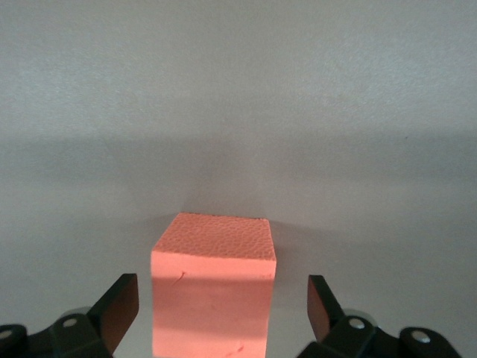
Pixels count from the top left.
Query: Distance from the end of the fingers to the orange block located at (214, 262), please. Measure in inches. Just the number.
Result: 1.5
